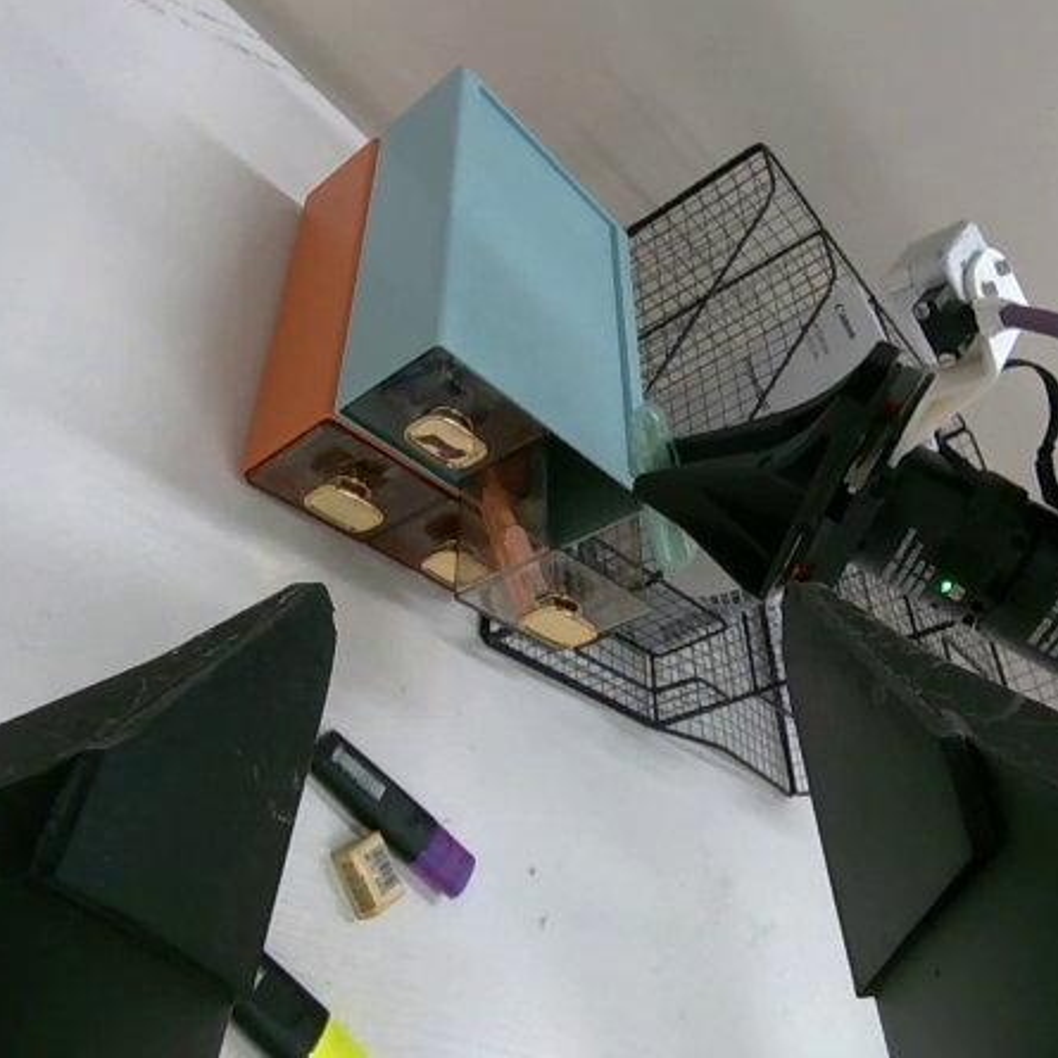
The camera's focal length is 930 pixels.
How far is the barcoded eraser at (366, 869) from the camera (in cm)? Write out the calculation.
Physical size ≈ 3.2 cm
Edge pixels: (355, 843), (383, 908)
Apparent size = √((383 - 355)² + (908 - 843)²) = 71 px
Depth = focal length × physical size / apparent size = 930 × 3.2 / 71 = 41.9 cm
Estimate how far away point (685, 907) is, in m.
0.64
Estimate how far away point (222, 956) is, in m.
0.10
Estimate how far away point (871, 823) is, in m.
0.10
